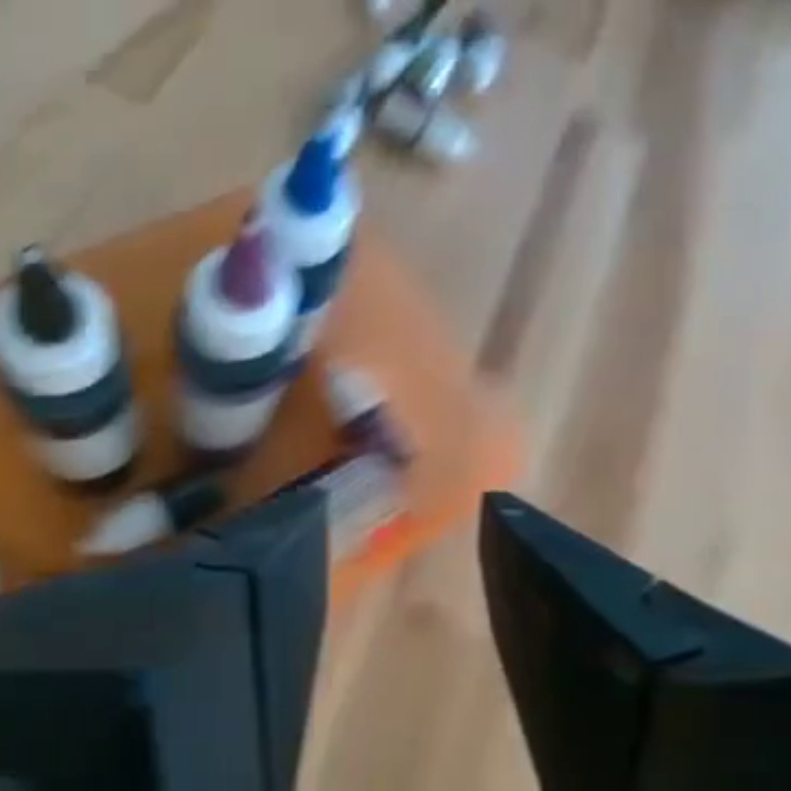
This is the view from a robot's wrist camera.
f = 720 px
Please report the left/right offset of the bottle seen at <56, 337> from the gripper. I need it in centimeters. That's 7.7 centimeters left.
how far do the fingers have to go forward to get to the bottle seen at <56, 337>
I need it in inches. Roughly 2.4 inches ahead of the tips.
